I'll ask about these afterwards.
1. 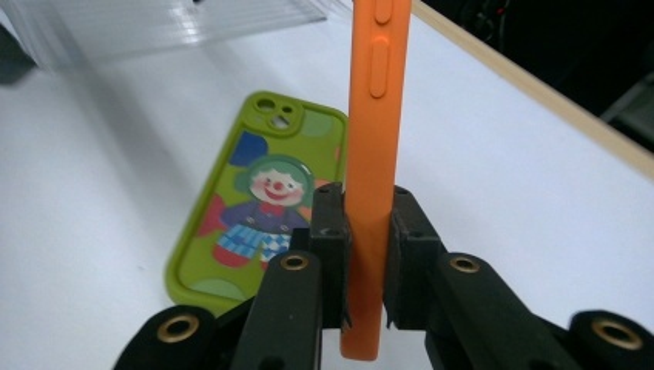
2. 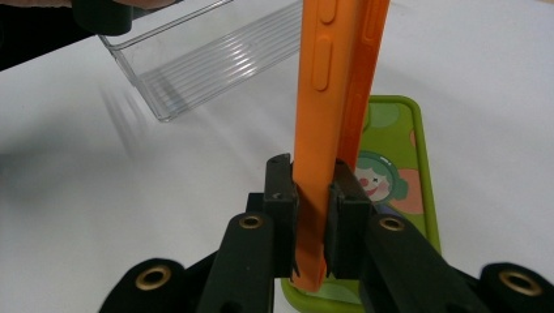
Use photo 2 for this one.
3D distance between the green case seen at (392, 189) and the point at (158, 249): 14 cm
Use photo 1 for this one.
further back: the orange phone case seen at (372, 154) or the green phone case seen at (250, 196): the green phone case
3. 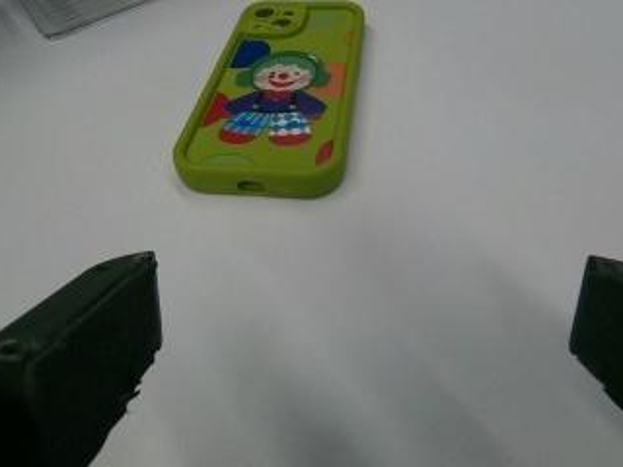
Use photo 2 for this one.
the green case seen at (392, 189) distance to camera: 16 cm
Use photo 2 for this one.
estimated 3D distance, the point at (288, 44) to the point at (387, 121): 16 cm
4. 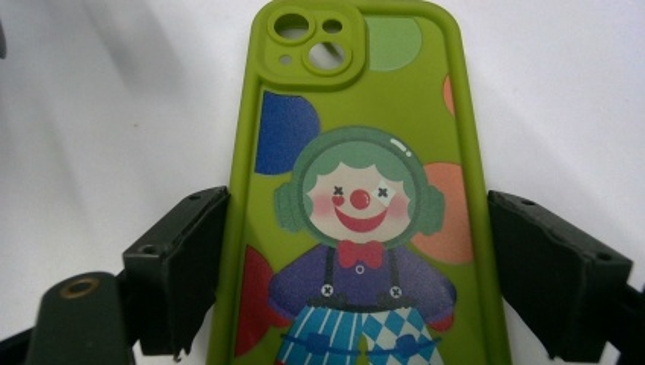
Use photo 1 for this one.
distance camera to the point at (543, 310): 19 cm
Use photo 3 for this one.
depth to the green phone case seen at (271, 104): 20 cm
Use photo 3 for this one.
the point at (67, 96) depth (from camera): 24 cm
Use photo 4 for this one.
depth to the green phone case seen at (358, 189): 9 cm
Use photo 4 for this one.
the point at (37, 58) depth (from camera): 13 cm
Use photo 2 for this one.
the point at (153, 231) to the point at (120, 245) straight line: 2 cm
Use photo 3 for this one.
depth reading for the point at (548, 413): 12 cm
